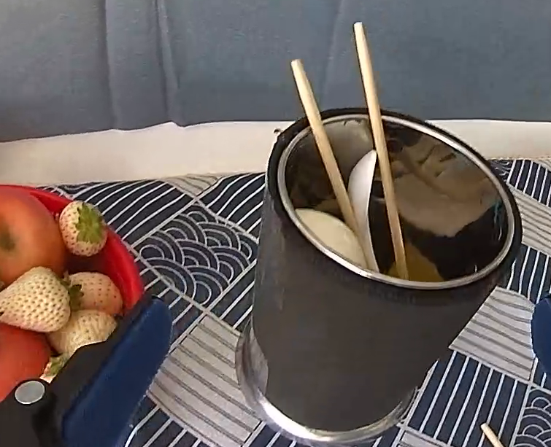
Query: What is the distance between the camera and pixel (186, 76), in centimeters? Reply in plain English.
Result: Seen from the camera, pixel (186, 76) lies at a depth of 38.6 centimeters.
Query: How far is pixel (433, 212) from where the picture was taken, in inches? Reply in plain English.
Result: Pixel (433, 212) is at a depth of 8.5 inches.
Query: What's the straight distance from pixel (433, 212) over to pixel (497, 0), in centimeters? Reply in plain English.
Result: Measured point to point, pixel (433, 212) and pixel (497, 0) are 29.5 centimeters apart.
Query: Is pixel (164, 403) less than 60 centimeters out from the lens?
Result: Yep.
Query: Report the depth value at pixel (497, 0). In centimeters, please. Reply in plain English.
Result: Pixel (497, 0) appears at a camera distance of 36.5 centimeters.
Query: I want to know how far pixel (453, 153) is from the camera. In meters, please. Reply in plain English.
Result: Pixel (453, 153) appears at a camera distance of 0.196 meters.
